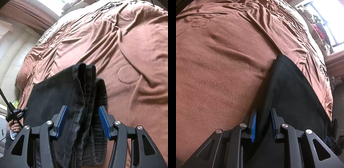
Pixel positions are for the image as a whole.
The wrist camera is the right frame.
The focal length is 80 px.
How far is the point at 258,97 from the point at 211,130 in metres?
0.100

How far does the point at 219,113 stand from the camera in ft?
0.325

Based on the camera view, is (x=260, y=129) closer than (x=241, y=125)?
No

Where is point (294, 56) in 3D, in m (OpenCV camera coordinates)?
(0.142, -0.116, 0.298)

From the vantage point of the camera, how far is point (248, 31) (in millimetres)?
188

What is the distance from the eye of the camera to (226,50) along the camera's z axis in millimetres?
134

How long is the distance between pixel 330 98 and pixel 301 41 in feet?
1.899

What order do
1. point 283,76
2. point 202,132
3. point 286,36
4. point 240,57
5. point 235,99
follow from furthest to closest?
point 286,36
point 283,76
point 240,57
point 235,99
point 202,132

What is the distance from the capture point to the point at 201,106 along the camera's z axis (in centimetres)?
8.6

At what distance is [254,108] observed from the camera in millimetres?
134

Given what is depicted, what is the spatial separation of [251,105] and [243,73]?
2.36 inches

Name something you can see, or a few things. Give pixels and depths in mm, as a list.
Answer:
- black pants (288,90): 182 mm
- brown blanket (217,71): 117 mm

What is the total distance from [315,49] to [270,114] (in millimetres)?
994

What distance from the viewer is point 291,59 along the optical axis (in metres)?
0.271

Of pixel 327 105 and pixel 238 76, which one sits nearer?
pixel 238 76

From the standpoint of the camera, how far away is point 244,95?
131 mm

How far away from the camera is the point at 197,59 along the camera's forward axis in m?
0.099

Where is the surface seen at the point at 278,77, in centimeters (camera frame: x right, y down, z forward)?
(3.9, -1.3, 17.1)
